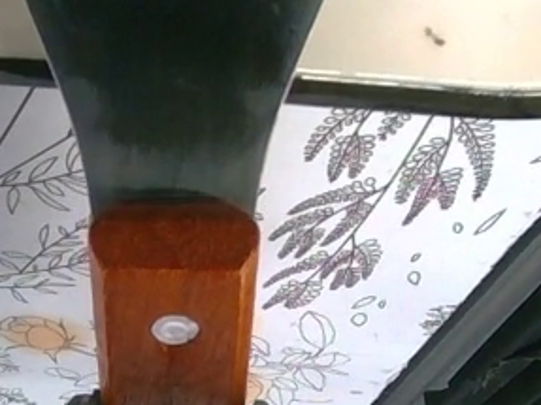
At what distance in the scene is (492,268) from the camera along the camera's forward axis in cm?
18.4

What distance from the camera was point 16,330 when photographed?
0.194m

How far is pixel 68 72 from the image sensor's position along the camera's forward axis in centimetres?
9.2

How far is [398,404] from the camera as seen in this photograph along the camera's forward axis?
0.258 metres

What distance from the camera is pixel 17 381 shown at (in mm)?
218

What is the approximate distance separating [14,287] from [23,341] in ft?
0.094

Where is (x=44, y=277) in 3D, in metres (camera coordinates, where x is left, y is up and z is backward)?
(0.050, -0.017, -0.174)

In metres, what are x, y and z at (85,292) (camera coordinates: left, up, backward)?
(0.042, -0.021, -0.180)

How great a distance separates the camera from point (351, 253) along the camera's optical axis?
0.174m

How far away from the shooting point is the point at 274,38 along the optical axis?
0.298 ft

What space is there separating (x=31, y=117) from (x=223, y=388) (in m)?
0.054

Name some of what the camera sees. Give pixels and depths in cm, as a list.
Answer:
- black blade (170, 16): 8.8 cm

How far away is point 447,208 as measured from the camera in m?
0.163

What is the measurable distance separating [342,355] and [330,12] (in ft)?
0.420
